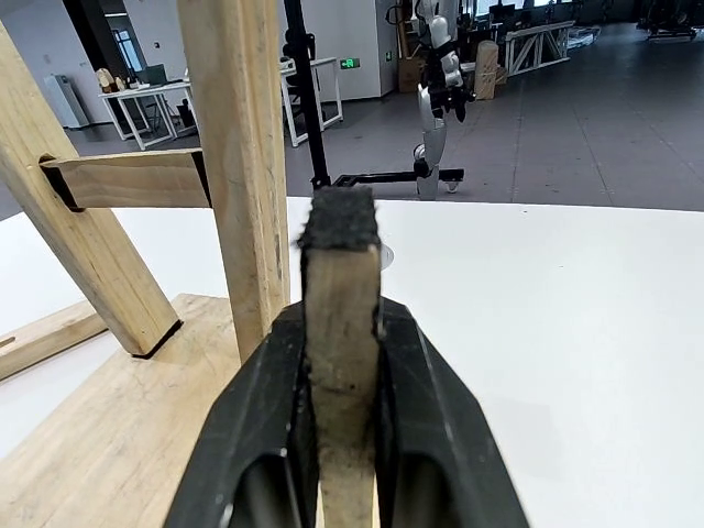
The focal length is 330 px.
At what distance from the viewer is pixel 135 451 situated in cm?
17.2

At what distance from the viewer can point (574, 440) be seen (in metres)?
0.170

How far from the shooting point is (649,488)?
148mm

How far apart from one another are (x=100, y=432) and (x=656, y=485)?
10.93 inches

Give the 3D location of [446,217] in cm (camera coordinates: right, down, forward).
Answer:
(10.9, -7.6, 37.3)

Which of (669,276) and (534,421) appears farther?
(669,276)

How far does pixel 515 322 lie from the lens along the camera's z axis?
0.238 metres

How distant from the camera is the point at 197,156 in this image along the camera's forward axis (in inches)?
5.79

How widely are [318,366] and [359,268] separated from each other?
2.0 cm

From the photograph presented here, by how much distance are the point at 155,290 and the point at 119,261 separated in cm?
3.0

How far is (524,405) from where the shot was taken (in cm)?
18.9

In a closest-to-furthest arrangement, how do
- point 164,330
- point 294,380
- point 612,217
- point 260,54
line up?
point 294,380, point 260,54, point 164,330, point 612,217

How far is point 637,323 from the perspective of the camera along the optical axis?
0.221m

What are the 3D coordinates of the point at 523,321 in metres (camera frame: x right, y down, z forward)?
(0.124, 0.026, 0.238)

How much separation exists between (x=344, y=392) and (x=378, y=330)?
0.014 meters

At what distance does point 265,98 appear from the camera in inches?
4.96

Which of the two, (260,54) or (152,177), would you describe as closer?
(260,54)

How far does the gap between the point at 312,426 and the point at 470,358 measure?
7.01 inches

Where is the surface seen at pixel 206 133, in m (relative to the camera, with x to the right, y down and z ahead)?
(-0.051, -0.055, 0.120)

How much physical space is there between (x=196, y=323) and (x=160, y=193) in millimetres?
111

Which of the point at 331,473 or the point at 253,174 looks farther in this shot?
the point at 253,174

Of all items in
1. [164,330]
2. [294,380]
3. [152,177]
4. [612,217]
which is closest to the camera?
[294,380]

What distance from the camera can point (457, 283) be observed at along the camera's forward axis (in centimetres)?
28.2
